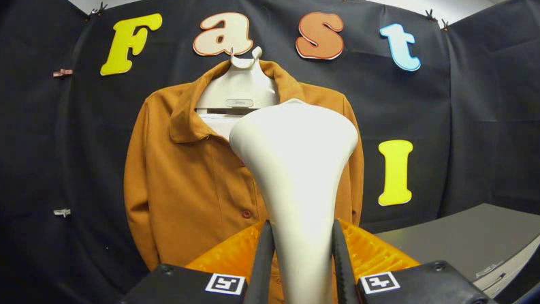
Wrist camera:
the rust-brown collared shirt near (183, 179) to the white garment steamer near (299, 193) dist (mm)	264
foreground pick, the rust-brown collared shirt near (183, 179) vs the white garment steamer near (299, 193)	white garment steamer
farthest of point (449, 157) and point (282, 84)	point (449, 157)
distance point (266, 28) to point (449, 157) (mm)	1088
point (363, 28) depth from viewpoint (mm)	775
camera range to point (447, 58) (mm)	790
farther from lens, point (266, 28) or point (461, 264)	point (266, 28)
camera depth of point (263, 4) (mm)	747
